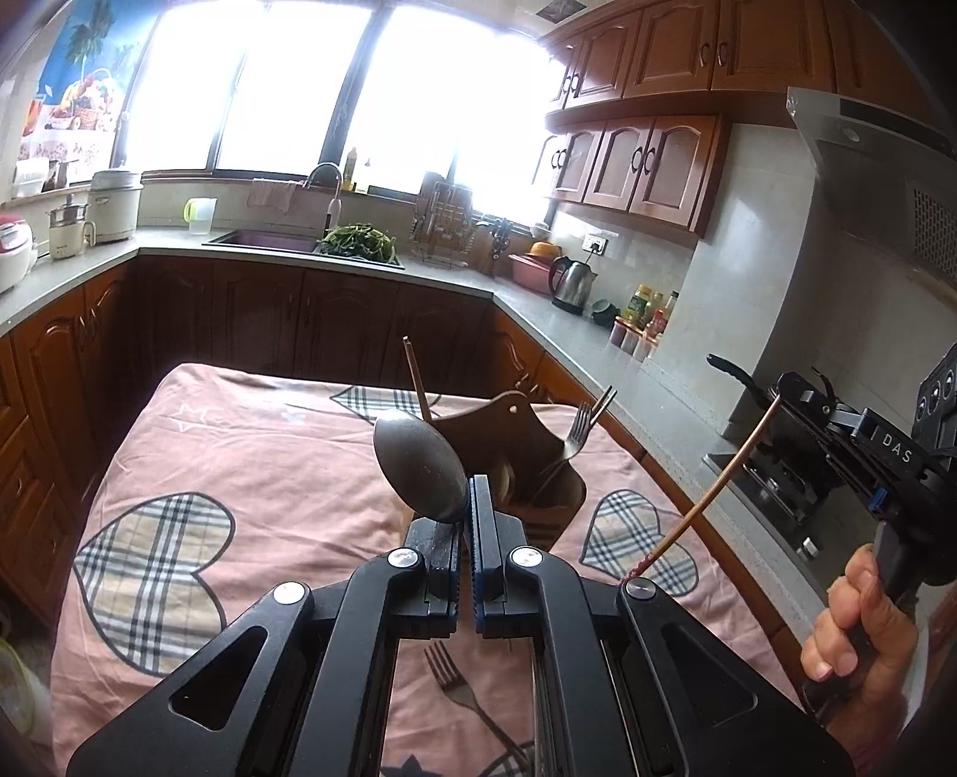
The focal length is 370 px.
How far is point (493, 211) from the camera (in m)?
1.939
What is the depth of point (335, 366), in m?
1.387
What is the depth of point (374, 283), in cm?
126.1
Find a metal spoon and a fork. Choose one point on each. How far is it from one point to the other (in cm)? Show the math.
Metal spoon: at (420, 465), depth ≈ 9.2 cm
Fork: at (456, 689), depth ≈ 23.4 cm
Gap in the image plane ≈ 22.8 cm
Depth gap = 23.4 - 9.2 = 14.2 cm
Straight-line distance = √(gap in the image plane² + depth gap²) = √(22.8² + 14.2²) = 26.9 cm
